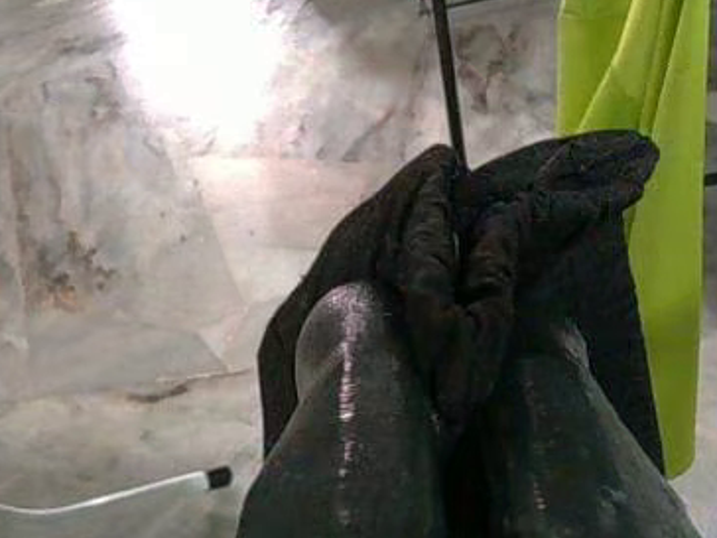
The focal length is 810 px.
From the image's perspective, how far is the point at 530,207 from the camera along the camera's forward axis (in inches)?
3.51

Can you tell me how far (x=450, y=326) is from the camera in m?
0.070

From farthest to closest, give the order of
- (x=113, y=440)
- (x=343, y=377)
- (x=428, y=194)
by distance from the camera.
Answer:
1. (x=113, y=440)
2. (x=428, y=194)
3. (x=343, y=377)

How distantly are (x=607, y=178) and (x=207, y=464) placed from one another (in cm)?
87.0

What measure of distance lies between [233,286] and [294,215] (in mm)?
151

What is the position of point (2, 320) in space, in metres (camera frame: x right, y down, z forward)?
(-0.492, 0.072, 1.124)

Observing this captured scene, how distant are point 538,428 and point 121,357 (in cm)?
103.5

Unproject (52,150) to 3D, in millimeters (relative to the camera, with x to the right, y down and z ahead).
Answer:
(-520, -200, 1382)

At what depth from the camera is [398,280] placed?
77mm

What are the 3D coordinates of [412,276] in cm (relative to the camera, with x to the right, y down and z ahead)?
(0.5, 0.1, 7.5)

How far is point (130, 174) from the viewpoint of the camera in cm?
130.6

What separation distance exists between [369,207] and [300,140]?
122.1 cm

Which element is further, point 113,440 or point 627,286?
point 113,440

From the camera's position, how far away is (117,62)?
5.100 feet

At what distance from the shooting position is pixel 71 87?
151.6 centimetres

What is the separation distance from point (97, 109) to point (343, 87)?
0.448 metres

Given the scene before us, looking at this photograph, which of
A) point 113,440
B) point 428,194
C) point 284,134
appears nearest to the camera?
point 428,194

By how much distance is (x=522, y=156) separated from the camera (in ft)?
0.331

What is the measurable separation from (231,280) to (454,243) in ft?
3.405

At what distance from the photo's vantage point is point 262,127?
4.400 feet

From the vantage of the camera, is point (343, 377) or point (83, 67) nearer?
point (343, 377)

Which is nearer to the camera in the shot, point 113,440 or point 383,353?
point 383,353

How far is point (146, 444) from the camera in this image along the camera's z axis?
3.097 feet
